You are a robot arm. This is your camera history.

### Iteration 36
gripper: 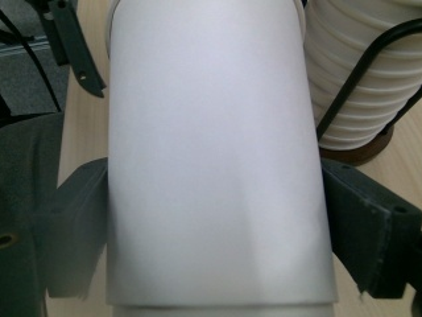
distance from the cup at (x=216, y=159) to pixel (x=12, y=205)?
Estimated: 31.2 cm.

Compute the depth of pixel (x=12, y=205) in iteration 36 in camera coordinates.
Roughly 29.0 cm.

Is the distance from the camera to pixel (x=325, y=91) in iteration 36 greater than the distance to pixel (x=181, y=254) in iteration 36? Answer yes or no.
yes


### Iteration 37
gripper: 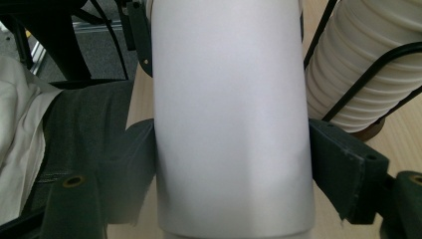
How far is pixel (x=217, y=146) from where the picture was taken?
7.2 cm.

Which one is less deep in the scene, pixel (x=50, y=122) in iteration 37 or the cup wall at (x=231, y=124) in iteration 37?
The cup wall at (x=231, y=124) in iteration 37 is nearer.

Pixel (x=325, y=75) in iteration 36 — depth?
Its depth is about 18.8 cm.

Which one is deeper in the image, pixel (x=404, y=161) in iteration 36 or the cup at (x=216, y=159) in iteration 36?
Pixel (x=404, y=161) in iteration 36 is further.

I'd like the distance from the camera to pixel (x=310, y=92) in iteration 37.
It's roughly 21.7 cm from the lens.

